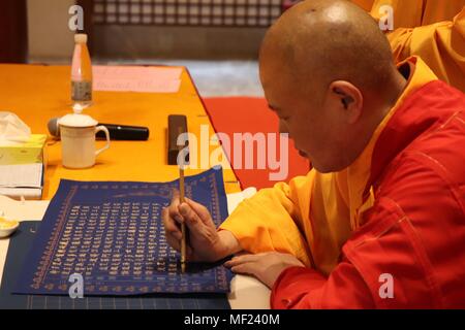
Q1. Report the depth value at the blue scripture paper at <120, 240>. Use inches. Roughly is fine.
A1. approximately 93 in

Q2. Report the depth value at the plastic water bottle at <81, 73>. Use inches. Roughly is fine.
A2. approximately 130 in

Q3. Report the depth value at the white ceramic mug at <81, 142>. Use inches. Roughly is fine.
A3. approximately 109 in

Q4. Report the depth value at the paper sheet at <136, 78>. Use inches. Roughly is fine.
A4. approximately 145 in

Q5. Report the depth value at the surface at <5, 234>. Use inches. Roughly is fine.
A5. approximately 94 in

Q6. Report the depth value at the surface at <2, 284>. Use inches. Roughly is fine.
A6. approximately 87 in

